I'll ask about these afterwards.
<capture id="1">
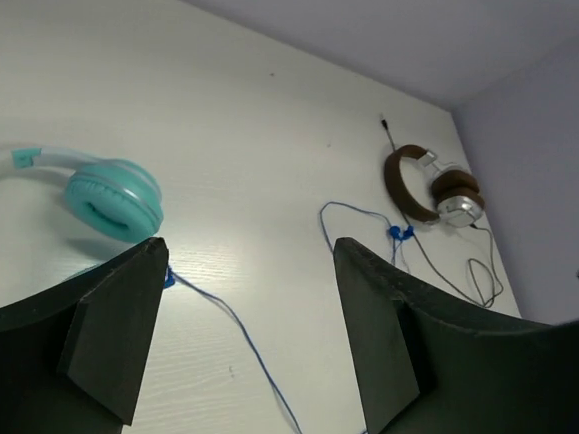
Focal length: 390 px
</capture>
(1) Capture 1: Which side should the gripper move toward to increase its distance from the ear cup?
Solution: right
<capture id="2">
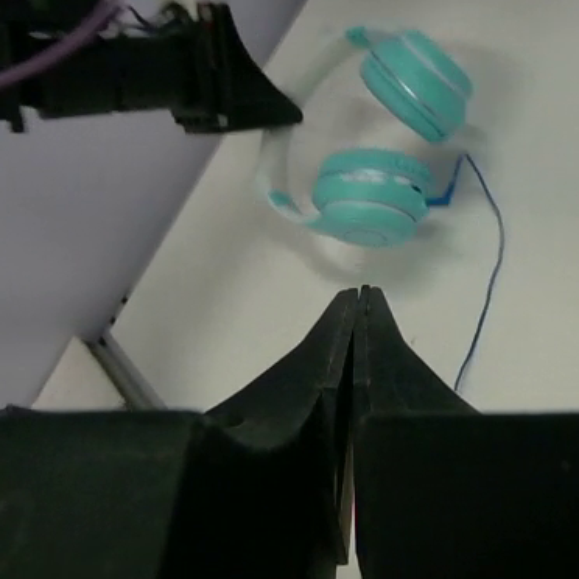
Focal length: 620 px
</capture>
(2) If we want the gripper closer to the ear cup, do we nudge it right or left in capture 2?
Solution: right
